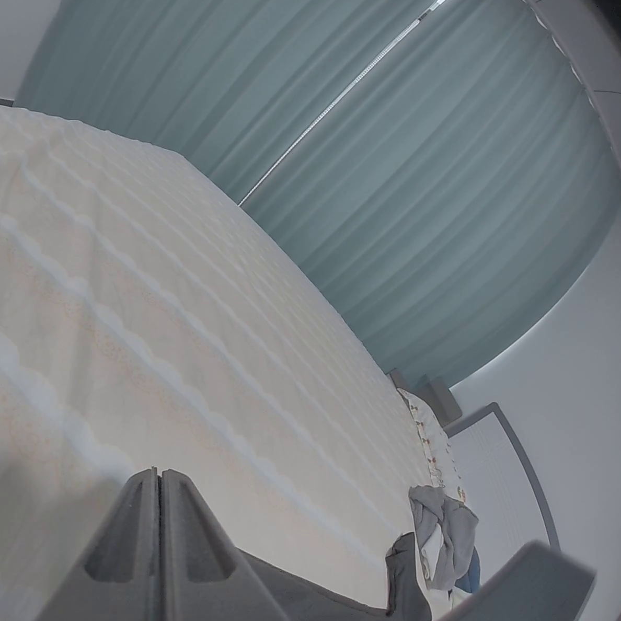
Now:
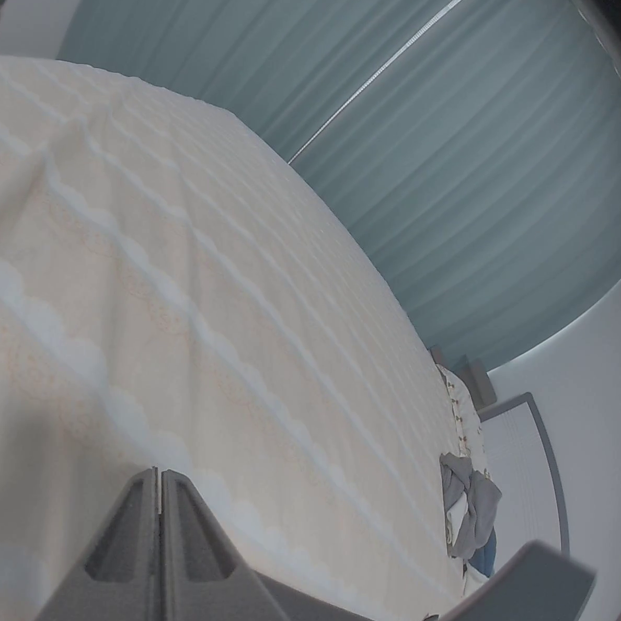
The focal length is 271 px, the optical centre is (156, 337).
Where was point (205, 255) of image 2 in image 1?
[106, 337]
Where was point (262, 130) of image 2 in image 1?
[212, 172]
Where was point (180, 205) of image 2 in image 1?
[83, 272]
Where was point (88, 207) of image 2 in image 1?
out of view
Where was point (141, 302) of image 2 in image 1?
[1, 420]
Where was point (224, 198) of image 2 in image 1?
[148, 255]
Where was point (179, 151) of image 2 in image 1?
[102, 203]
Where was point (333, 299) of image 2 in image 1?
[278, 355]
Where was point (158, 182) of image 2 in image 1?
[61, 245]
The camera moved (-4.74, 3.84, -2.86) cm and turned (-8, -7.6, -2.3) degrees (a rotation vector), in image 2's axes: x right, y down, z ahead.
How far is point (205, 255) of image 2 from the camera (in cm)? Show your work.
In image 1: (106, 337)
Lens distortion: small
With the camera's turn undone = (106, 337) rotated by (8, 7.6, 2.3) degrees = (143, 298)
Shift in x = 143 − 205 = -62 px
Pixels from centre = 143 − 156 = -13 px
Depth = (focal length × move right − pixels from centre × move ahead) / shift = (271 × (-4.74) − (-13) × (-2.86)) / (-62) = (-1284.54 − 37.18) / (-62) = -1321.72 / (-62) = 21.3 cm
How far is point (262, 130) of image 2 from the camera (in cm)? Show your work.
In image 1: (212, 172)
Lens distortion: too large to triangulate
Depth ≈ 105.7 cm
